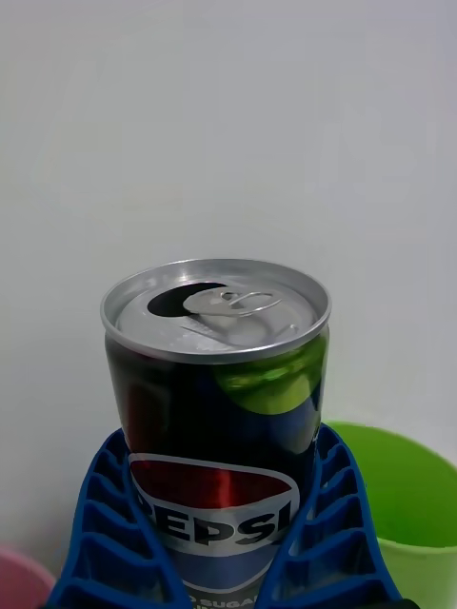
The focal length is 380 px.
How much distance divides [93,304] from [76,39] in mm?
155

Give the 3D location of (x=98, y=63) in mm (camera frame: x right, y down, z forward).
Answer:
(-76, -143, 218)

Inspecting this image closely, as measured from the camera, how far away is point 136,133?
23.9cm

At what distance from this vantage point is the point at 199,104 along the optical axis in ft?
0.843

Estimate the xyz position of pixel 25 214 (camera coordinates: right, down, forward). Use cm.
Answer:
(-11.7, -5.3, 21.6)

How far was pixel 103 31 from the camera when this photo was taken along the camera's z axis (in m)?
0.215

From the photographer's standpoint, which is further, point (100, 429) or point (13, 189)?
point (100, 429)

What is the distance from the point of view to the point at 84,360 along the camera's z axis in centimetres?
25.5

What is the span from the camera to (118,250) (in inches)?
9.87

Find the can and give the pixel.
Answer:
[218,419]

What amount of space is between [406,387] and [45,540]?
1.504ft

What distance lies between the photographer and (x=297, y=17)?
11.08 inches

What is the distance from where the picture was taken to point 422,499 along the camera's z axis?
365 millimetres

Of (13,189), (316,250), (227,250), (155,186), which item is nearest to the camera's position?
(13,189)

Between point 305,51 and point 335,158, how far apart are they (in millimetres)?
89

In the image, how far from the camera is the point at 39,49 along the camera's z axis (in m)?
0.201

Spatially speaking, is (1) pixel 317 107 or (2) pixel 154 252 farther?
(1) pixel 317 107

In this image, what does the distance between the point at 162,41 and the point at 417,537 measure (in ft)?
1.551
